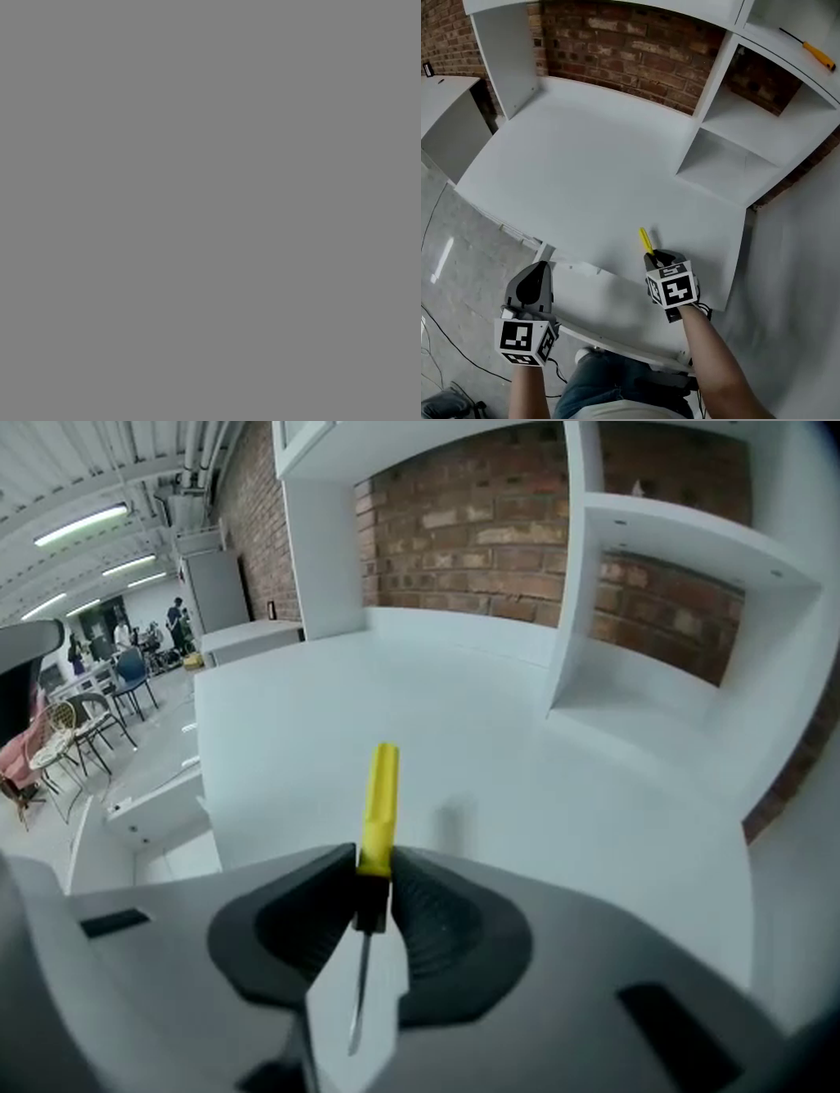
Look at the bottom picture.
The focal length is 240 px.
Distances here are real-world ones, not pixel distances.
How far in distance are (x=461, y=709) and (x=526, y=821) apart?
0.179m

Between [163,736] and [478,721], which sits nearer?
[478,721]

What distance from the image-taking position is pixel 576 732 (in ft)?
0.906

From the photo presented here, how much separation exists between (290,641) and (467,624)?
1.031m

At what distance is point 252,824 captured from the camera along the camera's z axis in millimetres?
172

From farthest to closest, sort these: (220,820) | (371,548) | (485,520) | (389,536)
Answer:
(371,548) > (389,536) > (485,520) > (220,820)

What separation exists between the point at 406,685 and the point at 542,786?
25.7cm

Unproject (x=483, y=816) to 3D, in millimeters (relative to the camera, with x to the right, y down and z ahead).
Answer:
(52, 48, 195)

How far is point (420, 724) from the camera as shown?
29.4 cm

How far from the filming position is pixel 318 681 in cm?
40.2

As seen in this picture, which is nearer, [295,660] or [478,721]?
[478,721]

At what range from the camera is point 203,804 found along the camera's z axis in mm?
248

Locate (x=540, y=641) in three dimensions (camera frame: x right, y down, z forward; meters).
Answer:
(0.257, -0.232, 0.449)

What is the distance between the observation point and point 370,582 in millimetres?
756

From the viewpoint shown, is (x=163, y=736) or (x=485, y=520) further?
(x=163, y=736)

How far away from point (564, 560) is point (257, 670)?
74.2 centimetres

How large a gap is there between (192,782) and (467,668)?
1.673 ft

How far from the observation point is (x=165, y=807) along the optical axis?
233mm

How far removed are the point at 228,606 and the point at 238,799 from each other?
269.1 centimetres

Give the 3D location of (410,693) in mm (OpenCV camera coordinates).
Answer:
(-14, -97, 360)

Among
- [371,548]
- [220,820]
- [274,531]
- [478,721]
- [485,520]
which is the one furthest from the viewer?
[274,531]

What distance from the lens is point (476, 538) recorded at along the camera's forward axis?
0.459 metres

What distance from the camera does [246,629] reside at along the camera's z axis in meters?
1.187
